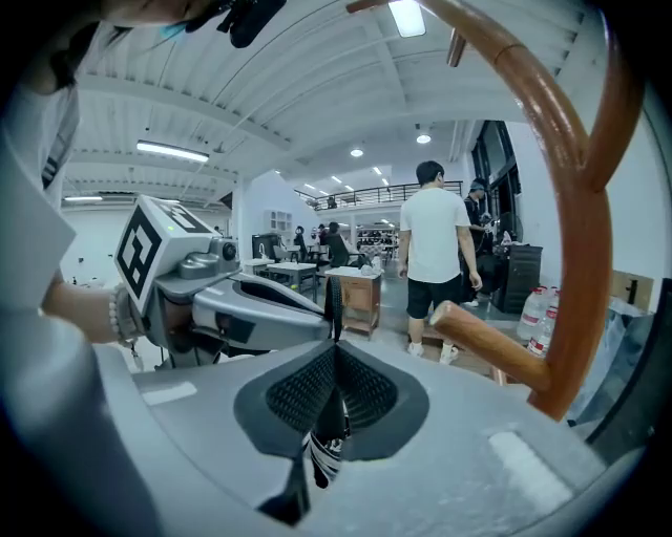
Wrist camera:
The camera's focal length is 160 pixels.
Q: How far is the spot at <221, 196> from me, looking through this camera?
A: around 3.84 m
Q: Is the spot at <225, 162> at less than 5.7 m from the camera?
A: yes
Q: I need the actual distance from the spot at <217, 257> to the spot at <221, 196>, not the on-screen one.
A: around 5.35 m
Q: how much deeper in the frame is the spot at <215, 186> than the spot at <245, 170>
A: around 0.72 m
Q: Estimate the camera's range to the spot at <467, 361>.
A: around 1.02 m
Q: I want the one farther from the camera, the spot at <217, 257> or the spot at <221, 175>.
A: the spot at <221, 175>
